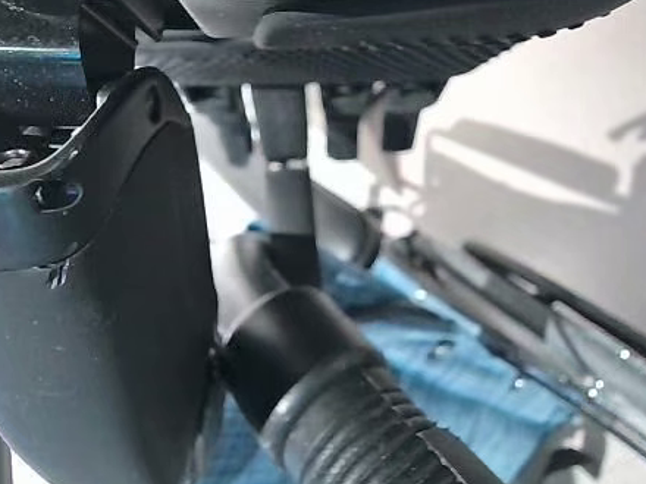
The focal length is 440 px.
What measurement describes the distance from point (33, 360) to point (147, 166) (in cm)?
3.4

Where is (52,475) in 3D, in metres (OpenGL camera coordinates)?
(-0.051, -0.044, -0.082)

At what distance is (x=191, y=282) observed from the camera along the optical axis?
82 mm

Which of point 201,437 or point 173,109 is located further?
point 201,437

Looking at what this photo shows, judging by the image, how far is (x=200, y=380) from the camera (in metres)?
0.093

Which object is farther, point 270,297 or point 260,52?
point 270,297

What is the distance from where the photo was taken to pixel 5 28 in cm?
5.0

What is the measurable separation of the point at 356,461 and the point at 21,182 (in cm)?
7.9

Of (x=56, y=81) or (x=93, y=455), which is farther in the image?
(x=93, y=455)

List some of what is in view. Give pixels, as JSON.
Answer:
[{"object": "ribbed grip", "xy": [373, 456]}]

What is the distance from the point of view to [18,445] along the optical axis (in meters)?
0.075

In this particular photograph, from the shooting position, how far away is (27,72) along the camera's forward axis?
52 millimetres

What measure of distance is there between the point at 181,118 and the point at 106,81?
0.016 meters

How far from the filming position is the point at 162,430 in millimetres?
85

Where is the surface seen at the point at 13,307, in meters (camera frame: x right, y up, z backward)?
(-0.043, -0.009, -0.059)

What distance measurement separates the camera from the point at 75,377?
6.8 cm

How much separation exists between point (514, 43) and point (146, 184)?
0.064 m

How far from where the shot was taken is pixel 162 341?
0.077m
